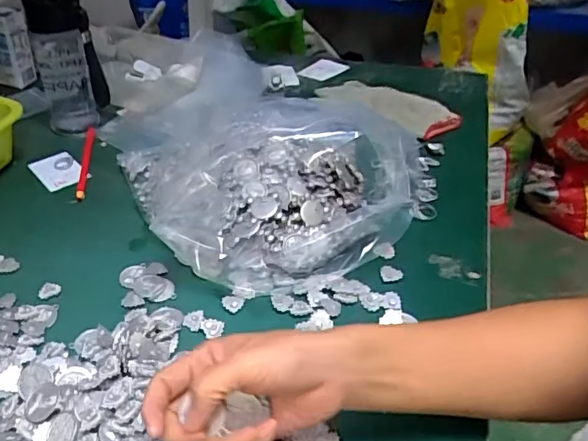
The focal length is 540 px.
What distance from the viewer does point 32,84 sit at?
82.6 centimetres

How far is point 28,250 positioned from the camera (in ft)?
1.673

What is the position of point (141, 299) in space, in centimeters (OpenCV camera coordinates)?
(-13.9, 7.2, 47.4)

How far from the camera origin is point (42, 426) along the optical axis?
1.182 feet

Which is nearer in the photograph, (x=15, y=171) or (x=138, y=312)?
(x=138, y=312)

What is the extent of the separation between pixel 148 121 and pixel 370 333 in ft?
1.670

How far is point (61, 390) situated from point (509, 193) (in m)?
1.668

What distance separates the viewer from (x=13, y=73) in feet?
2.672

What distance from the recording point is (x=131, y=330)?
42.8cm

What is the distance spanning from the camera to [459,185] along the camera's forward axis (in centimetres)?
64.8

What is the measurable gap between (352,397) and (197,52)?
2.167 feet

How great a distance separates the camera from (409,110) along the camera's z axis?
759 millimetres

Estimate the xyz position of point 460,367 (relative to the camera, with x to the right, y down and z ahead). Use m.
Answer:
(0.103, 0.093, 0.356)

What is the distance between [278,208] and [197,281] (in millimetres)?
102

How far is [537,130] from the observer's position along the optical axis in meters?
1.759

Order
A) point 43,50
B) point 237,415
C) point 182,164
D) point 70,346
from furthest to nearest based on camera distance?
point 43,50, point 182,164, point 70,346, point 237,415

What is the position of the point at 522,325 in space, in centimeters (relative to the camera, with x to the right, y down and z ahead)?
(14.7, 7.0, 37.8)

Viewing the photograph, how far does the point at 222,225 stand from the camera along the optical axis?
501 millimetres

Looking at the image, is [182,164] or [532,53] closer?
[182,164]

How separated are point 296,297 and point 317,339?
164 millimetres

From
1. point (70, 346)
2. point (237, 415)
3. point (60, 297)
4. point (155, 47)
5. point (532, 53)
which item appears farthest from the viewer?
point (532, 53)

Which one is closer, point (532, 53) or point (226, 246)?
point (226, 246)

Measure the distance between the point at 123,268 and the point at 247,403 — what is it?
0.239 meters
